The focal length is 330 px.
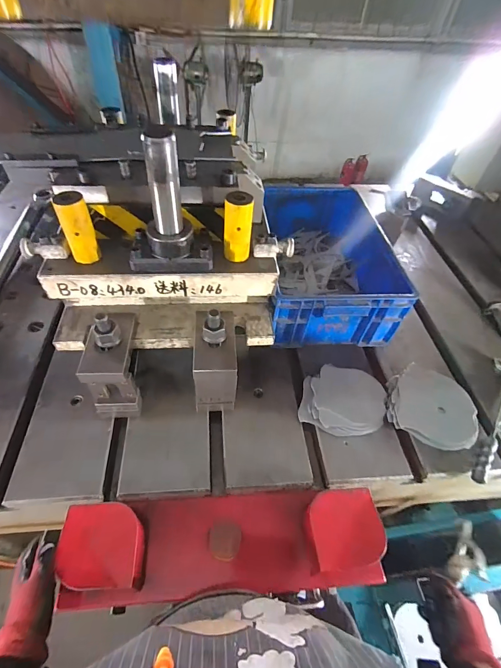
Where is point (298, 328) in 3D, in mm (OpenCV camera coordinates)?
(111, -13, 780)

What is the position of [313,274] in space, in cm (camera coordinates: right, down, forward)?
(17.9, -17.1, 94.6)

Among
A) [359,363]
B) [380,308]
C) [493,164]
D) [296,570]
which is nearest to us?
[296,570]

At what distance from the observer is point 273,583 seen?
1.862ft

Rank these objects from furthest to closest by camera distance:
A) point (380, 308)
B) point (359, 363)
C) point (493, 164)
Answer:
point (493, 164) > point (359, 363) > point (380, 308)

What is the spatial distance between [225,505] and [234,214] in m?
0.526

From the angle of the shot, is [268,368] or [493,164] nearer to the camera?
[268,368]

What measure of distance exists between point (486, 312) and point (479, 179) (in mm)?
866

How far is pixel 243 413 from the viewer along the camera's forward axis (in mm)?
692

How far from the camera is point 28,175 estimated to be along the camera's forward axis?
117.0cm

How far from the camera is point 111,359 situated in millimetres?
590

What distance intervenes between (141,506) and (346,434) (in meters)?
0.431

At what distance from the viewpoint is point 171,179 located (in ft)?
1.709

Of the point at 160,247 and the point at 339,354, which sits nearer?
the point at 160,247

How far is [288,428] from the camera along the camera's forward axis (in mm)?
673

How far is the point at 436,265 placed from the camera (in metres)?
1.121

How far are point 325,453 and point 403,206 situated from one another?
38.77 inches

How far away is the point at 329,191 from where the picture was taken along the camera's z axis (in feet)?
3.347

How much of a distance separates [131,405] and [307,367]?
1.391 ft

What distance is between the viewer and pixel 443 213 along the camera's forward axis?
4.327ft

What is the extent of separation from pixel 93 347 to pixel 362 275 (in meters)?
0.727

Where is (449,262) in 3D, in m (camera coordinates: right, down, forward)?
(0.663, -0.238, 1.125)

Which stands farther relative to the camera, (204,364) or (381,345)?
(381,345)
